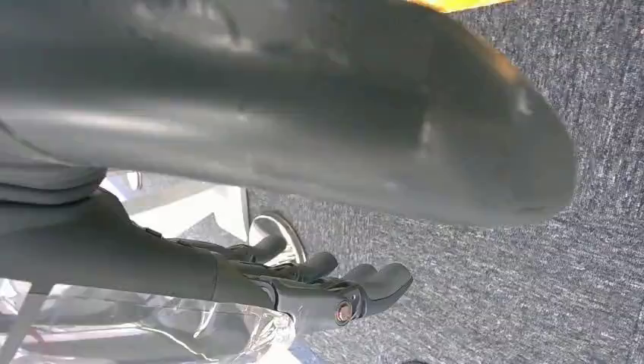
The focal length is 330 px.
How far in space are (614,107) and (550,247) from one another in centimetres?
23.0

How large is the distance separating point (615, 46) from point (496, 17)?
0.17 meters

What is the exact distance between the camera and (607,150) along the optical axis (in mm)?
458

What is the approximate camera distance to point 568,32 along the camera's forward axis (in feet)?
1.51

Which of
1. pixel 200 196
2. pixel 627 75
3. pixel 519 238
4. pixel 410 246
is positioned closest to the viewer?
pixel 627 75

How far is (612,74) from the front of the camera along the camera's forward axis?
43.7 cm

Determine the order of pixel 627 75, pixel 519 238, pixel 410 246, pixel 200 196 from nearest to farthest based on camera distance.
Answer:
pixel 627 75 → pixel 519 238 → pixel 410 246 → pixel 200 196

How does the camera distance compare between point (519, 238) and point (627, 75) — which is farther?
point (519, 238)

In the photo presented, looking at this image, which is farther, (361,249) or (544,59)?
(361,249)

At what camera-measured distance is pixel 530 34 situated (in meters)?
0.49

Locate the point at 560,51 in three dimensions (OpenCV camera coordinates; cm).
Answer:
(34.6, -19.3, 47.3)

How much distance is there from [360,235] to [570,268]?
45.3 centimetres

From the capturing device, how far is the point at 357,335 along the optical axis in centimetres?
95.4

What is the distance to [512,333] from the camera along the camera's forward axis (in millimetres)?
614

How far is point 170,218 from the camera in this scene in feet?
3.86

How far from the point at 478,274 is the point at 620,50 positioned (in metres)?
0.42

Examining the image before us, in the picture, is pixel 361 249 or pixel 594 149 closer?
pixel 594 149

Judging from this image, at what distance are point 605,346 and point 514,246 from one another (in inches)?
7.48

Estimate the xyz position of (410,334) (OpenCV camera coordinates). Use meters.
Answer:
(0.216, 0.371, 0.804)

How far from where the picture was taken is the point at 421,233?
2.355 feet

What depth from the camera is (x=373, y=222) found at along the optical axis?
81.7 cm

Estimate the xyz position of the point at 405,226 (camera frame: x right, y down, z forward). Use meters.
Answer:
(0.188, 0.095, 0.746)

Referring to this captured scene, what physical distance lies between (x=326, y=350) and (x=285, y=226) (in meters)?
0.43
